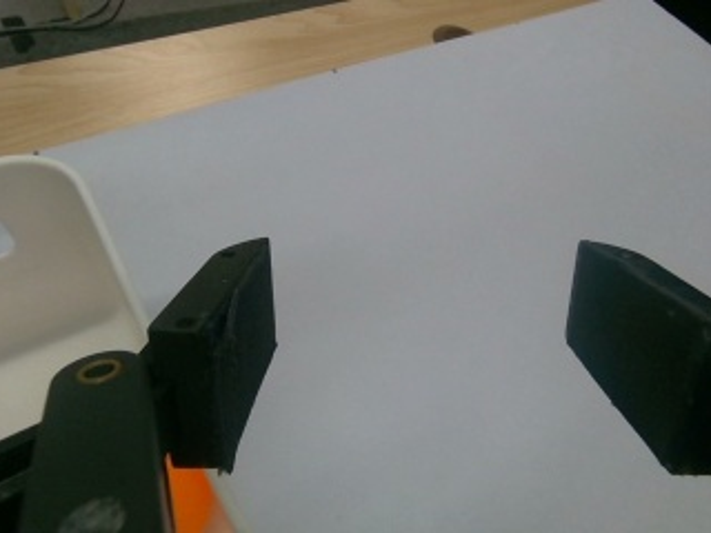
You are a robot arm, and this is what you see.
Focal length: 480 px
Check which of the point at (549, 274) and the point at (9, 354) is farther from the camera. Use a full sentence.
Between the point at (549, 274) and the point at (9, 354), the one lying at greater depth is the point at (549, 274).

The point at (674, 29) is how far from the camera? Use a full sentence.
The z-distance from the camera to the point at (674, 29) is 483 millimeters.

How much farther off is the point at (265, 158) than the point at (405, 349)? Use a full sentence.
The distance from the camera to the point at (265, 158) minus the distance to the point at (405, 349) comes out to 55 millimeters.

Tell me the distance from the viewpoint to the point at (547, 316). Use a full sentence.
Looking through the camera, the point at (547, 316) is about 281 millimeters away.

